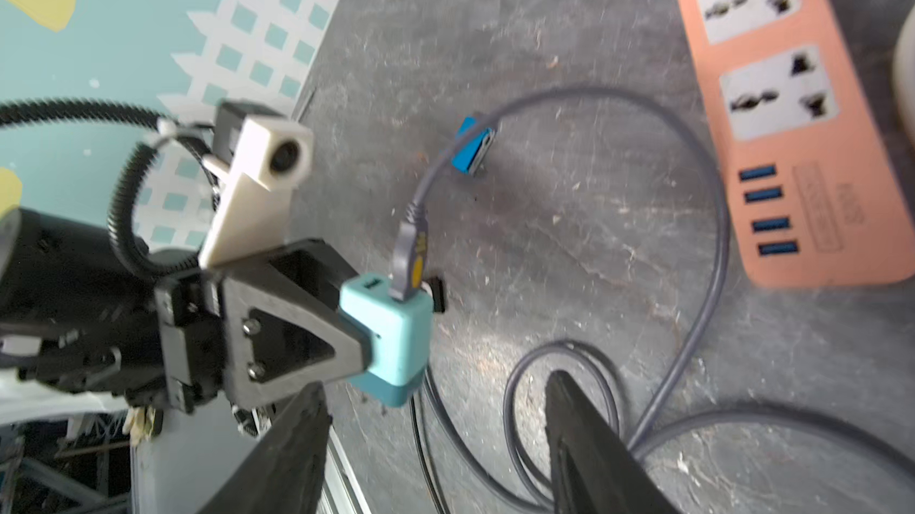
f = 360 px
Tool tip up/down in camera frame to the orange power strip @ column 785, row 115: up
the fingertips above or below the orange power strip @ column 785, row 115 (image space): below
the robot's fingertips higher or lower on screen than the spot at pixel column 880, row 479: higher
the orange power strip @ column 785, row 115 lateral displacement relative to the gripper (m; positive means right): 0.156
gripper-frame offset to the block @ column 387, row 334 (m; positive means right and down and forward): -0.019, 0.028, 0.054
